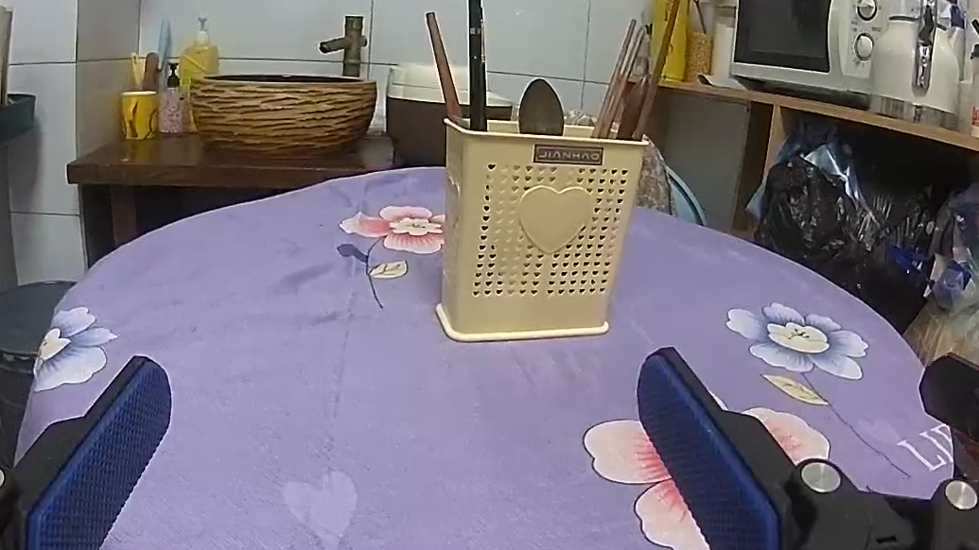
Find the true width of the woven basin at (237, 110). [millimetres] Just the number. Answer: 135
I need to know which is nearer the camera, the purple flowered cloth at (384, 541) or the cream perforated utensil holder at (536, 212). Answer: purple flowered cloth
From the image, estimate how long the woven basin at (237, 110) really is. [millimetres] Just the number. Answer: 347
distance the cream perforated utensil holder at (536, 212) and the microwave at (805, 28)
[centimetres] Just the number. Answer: 95.4
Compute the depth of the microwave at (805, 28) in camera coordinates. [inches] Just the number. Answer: 36.6
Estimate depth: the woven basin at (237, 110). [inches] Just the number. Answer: 39.6
